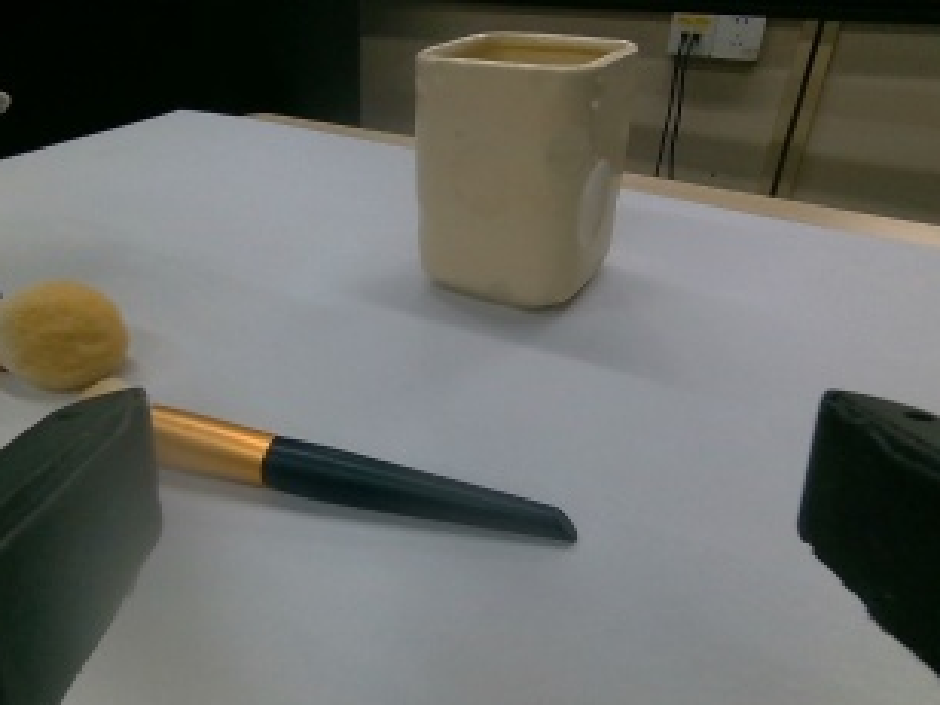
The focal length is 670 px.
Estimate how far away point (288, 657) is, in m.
0.168
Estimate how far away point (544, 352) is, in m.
0.283
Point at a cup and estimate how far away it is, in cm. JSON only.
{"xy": [523, 93], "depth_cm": 25.6}
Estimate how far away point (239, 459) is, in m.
0.212
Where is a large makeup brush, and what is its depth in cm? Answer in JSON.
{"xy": [47, 334], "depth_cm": 24.9}
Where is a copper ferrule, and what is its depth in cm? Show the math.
Position in the image: (215, 450)
Endpoints: (201, 471), (214, 418)
Span in the image = sqrt((214 - 201)^2 + (471 - 418)^2) = 55 px
True span ≈ 1.8 cm
Distance from the camera = focal length * true span / span in the image = 670 * 1.8 / 55 = 21.9 cm
